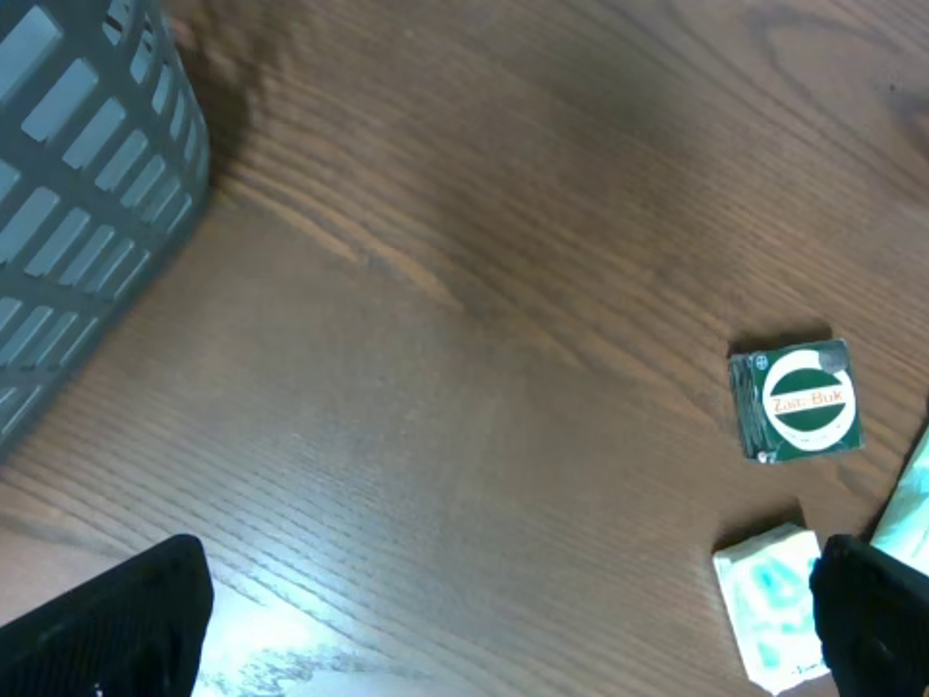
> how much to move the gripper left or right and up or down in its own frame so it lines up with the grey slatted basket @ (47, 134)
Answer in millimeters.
Left by 133 millimeters, up by 49 millimeters.
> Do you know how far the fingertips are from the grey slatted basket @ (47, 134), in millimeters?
Approximately 186 millimeters.
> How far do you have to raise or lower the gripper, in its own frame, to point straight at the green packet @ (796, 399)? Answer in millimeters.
Down by 104 millimeters.
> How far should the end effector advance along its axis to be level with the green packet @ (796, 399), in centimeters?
Approximately 22.7 centimeters.
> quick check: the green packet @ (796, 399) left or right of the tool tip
Right.
